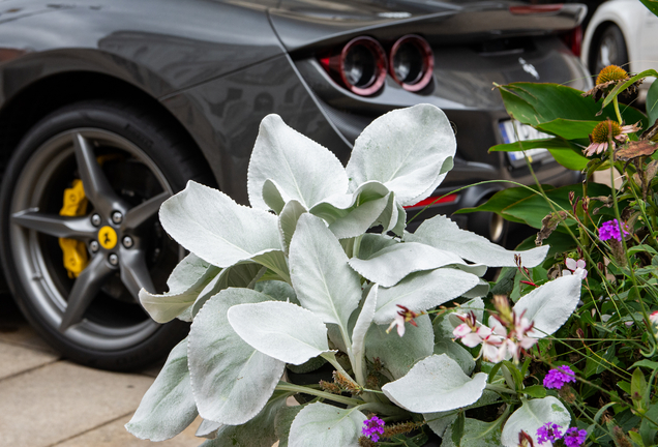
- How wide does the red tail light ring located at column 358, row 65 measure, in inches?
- 5.7 in
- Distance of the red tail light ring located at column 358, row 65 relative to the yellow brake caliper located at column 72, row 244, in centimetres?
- roughly 102.5 cm
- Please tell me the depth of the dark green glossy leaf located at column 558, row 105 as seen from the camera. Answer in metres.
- I'd say 1.743 m.
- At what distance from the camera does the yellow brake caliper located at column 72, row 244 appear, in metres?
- Roughly 2.967 m.
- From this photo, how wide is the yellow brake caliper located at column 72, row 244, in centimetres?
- Looks like 7.4 cm.
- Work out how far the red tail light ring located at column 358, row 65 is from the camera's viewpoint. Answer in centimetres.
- Its depth is about 257.9 cm.
